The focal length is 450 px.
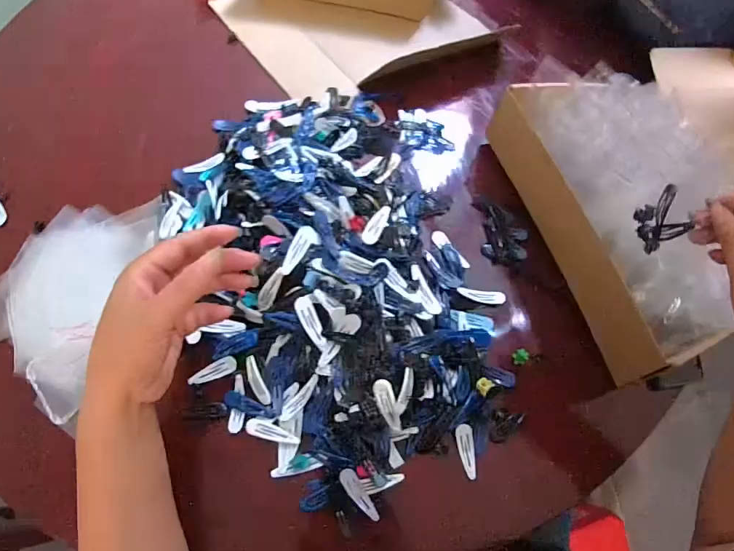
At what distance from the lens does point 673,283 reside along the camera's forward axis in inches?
13.78

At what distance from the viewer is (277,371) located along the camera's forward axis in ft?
1.163

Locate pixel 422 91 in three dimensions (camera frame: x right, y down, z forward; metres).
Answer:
(0.062, -0.224, 0.510)

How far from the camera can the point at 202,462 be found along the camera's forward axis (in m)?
0.339

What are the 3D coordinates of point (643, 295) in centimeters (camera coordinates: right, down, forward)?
(25.7, 1.5, 36.2)

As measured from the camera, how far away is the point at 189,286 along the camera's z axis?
0.263 m

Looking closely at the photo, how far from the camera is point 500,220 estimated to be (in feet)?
1.481

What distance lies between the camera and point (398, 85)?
1.664 feet

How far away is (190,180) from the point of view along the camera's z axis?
43.7 centimetres

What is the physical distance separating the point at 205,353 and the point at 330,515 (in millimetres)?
170

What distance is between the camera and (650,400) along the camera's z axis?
40.0 centimetres

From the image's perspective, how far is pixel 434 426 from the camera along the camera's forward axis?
0.351 metres

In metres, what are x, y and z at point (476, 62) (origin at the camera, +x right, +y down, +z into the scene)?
(0.129, -0.273, 0.512)
